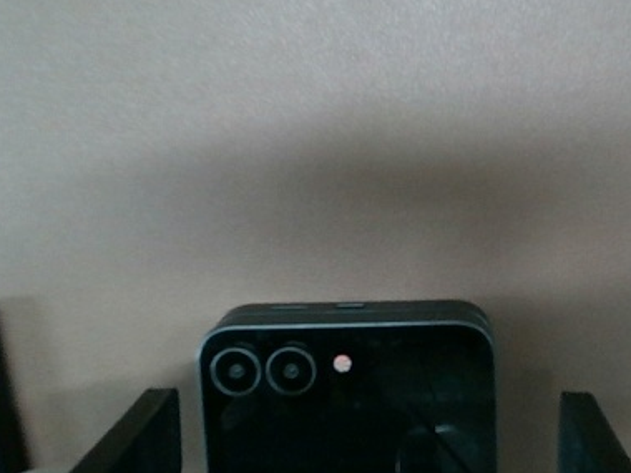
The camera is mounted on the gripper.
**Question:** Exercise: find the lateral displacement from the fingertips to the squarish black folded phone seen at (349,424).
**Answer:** Left: 0.4 centimeters

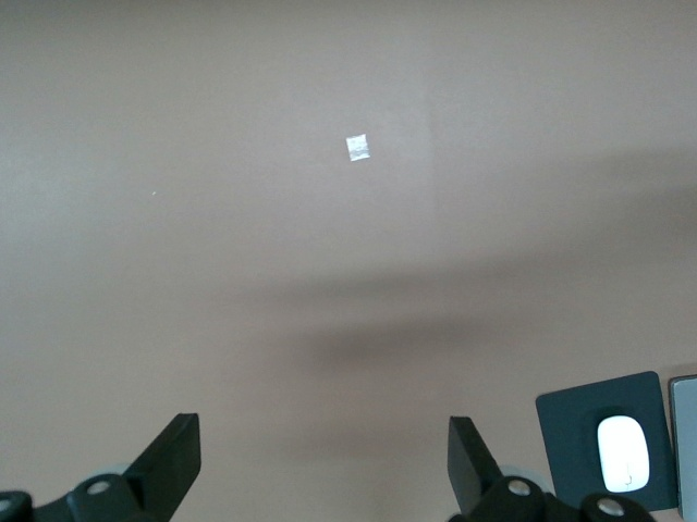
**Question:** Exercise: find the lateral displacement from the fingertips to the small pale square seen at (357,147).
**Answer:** Right: 1.7 centimeters

